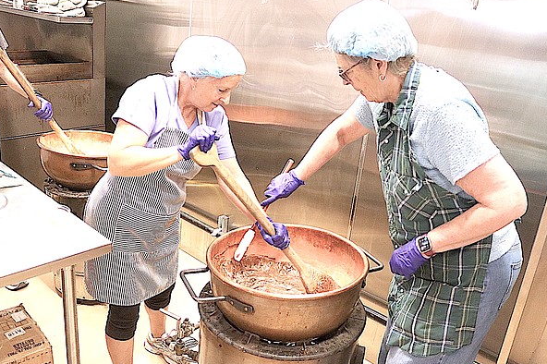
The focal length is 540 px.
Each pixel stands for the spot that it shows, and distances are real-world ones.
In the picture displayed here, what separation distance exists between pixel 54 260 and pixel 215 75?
64 cm

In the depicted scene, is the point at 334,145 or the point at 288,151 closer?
the point at 334,145

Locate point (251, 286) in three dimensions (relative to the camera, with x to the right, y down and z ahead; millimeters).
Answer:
(-68, 329, 1709)

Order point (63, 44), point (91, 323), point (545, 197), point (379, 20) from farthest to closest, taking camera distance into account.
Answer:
point (63, 44) > point (91, 323) > point (545, 197) > point (379, 20)

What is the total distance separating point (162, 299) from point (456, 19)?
147cm

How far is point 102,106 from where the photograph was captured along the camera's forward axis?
10.5 ft

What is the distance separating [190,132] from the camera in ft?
5.49

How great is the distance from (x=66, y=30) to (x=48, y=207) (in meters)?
2.02

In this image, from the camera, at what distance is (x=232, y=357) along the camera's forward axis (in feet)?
5.13

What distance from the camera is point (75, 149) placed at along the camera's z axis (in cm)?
241

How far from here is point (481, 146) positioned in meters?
1.24

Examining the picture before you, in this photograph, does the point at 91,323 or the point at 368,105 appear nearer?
the point at 368,105

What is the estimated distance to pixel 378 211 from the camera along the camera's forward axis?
2.28 meters

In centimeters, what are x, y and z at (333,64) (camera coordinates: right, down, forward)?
(25, -50, 232)

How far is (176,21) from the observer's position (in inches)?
120

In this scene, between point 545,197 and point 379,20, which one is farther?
point 545,197

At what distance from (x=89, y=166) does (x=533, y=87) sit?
5.63 ft

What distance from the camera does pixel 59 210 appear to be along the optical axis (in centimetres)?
156

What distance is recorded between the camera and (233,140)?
9.51 ft

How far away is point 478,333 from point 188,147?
0.93 m

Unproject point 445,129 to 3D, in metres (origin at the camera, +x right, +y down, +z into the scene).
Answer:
(0.40, -0.12, 1.27)

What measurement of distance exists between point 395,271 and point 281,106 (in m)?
1.32

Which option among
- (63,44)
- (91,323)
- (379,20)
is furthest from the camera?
(63,44)
